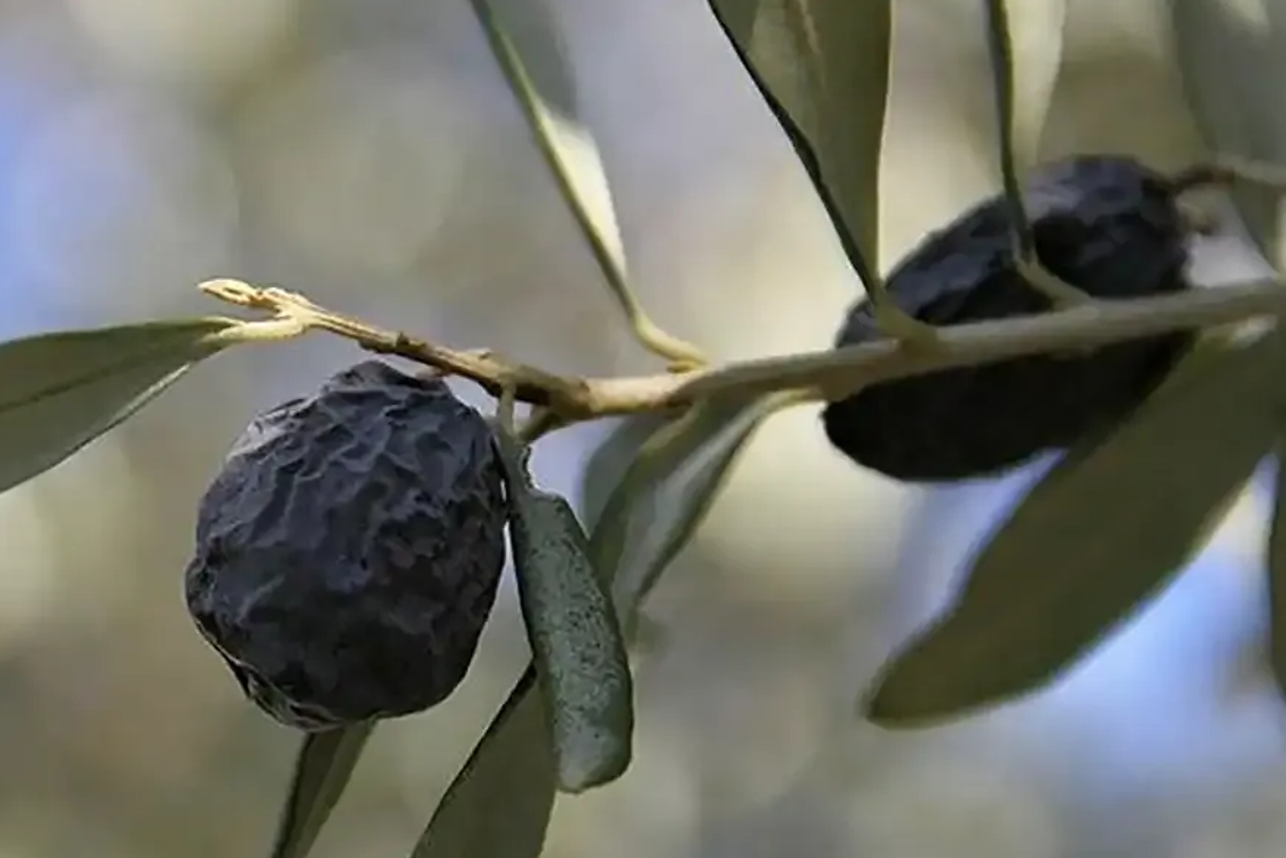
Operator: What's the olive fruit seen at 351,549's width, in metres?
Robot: 0.016 metres
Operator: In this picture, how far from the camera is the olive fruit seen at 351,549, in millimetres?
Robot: 131 millimetres
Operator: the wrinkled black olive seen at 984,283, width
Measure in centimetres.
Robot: 1.4 centimetres
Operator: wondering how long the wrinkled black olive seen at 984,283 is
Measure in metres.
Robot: 0.021 metres
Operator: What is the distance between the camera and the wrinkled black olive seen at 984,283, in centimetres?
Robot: 16.1 centimetres
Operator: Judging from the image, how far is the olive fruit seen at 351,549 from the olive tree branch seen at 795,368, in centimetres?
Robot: 2.7 centimetres
